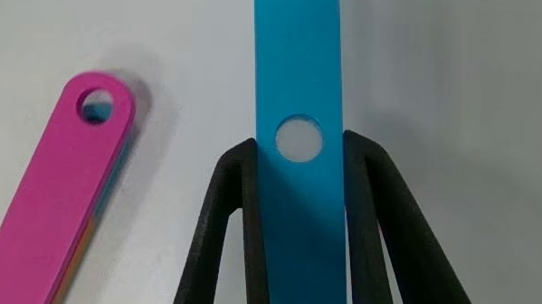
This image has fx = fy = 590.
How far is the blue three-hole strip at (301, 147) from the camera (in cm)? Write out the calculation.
Real size ≈ 2.3 cm
Edge pixels: (258, 149), (342, 146)
Apparent size = √((342 − 258)² + (149 − 146)²) = 84 px
Distance from the camera = focal length × real size ÷ apparent size = 590 × 2.3 ÷ 84 = 16.2 cm
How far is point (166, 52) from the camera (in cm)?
16.0
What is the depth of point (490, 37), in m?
0.15
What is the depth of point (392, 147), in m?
0.15
